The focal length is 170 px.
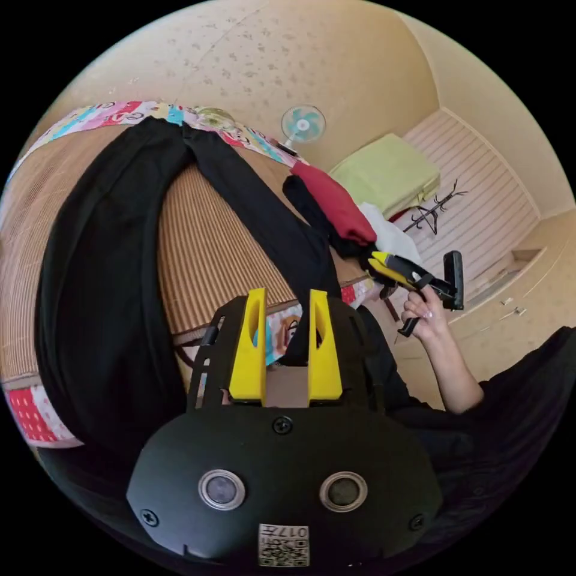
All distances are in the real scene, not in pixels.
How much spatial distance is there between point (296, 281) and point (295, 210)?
1.129 ft

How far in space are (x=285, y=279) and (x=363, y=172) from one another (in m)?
2.002

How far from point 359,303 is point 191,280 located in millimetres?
450

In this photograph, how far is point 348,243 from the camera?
1.692 ft

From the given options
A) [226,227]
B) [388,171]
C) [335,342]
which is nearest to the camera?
[335,342]

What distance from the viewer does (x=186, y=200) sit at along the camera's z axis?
25.0 cm

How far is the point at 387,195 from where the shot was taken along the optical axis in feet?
4.718

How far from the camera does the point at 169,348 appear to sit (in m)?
0.131

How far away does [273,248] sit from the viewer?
306 millimetres

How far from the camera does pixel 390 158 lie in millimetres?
1336

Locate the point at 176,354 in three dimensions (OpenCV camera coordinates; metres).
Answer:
(-0.113, 0.061, 0.140)

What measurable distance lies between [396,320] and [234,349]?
2.715 meters

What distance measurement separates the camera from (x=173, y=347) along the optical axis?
0.455 ft

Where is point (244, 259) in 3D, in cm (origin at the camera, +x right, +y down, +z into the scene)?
(-7.1, -5.3, 26.0)

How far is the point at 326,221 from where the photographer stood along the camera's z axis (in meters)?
0.503

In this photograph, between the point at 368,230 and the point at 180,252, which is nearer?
the point at 180,252

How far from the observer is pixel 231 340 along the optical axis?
3.20 inches

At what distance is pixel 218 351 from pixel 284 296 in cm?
19.2

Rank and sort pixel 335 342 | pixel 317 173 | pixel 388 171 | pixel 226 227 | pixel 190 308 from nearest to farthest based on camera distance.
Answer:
pixel 335 342, pixel 190 308, pixel 226 227, pixel 317 173, pixel 388 171

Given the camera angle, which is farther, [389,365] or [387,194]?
[387,194]

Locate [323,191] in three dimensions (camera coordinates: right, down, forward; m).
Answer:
(0.109, -0.329, 0.487)

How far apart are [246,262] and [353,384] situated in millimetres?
234

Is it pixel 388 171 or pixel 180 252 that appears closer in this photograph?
pixel 180 252
